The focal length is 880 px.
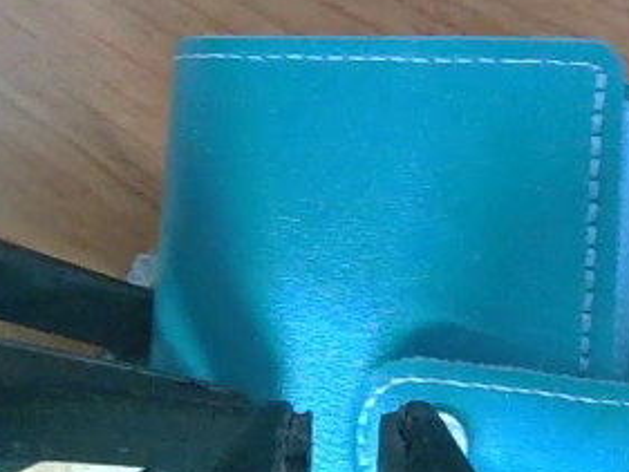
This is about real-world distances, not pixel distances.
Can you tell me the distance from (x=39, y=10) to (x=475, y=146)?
9.2cm

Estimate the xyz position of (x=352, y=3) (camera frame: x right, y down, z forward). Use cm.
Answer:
(0.6, -3.9, 14.2)

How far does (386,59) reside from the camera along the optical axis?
119 mm

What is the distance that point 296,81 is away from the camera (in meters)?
0.123

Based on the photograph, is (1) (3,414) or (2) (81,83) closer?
(1) (3,414)

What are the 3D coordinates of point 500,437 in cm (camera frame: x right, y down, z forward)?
(2.4, 2.6, 11.7)

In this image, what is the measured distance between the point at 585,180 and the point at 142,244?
0.082m

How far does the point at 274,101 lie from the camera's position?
125 millimetres

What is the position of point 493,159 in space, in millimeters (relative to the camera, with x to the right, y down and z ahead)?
(24, -10, 115)

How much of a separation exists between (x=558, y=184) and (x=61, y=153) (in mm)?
94

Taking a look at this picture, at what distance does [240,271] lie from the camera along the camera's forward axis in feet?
0.423

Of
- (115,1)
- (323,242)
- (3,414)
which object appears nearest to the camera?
(3,414)

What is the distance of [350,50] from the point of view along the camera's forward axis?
4.74 inches

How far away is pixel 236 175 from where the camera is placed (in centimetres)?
12.8

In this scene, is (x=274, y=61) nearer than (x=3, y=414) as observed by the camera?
No

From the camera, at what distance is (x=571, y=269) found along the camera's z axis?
11.4cm

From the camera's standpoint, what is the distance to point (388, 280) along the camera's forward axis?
4.77 inches

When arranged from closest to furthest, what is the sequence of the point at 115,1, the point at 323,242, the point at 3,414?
1. the point at 3,414
2. the point at 323,242
3. the point at 115,1

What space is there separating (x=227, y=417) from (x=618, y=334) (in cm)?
5.4

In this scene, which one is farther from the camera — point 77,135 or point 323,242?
point 77,135

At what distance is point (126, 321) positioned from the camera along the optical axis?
0.484ft

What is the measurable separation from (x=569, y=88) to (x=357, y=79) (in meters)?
0.029

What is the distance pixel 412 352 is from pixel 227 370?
2.8 cm
